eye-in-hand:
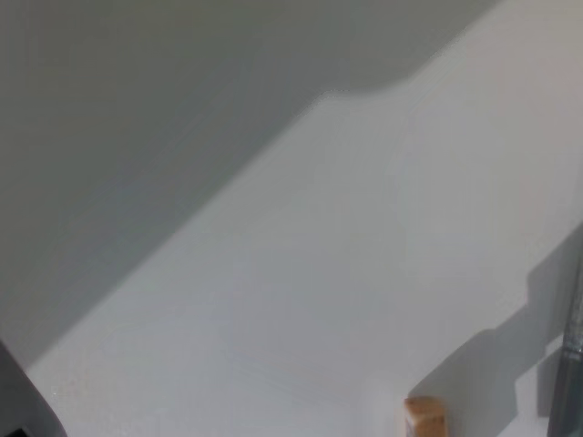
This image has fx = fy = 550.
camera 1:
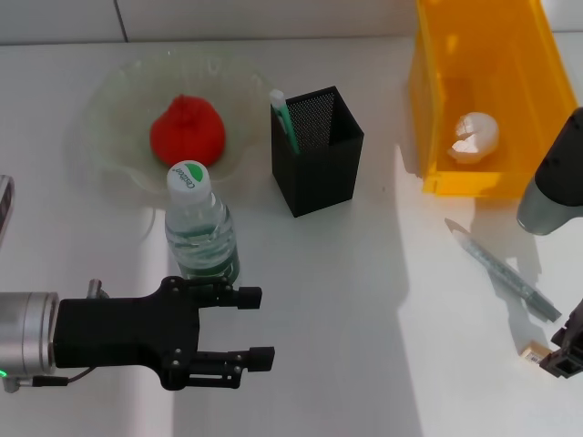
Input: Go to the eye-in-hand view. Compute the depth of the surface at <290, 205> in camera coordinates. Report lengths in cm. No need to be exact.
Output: 22 cm
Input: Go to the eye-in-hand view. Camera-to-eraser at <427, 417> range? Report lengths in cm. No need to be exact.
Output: 20 cm
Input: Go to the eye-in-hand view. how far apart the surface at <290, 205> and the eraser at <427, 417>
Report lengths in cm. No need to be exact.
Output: 9 cm
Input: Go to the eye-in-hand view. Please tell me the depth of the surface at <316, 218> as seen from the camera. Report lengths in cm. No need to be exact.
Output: 21 cm
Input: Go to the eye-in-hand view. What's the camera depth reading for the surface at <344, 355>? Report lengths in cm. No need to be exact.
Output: 21 cm
